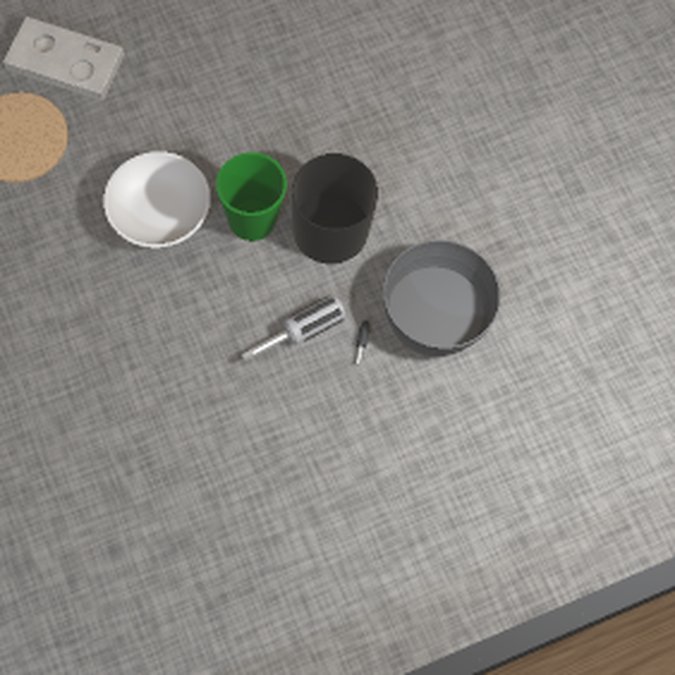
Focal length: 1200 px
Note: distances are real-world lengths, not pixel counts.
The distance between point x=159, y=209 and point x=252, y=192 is 93 millimeters.
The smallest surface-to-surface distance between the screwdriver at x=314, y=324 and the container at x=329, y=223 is 38 millimeters.
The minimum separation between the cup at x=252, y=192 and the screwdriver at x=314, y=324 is 85 millimeters.
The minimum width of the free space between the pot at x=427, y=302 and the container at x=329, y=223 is 39 millimeters.
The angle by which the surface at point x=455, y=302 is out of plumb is 90 deg.
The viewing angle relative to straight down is 20 deg.
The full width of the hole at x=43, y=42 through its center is 22 millimeters.
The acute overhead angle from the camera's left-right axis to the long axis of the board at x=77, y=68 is 19 deg.
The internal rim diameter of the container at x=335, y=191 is 76 millimeters.
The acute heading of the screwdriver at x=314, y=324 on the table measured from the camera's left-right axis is 31 deg.
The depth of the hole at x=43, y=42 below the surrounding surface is 8 millimeters.
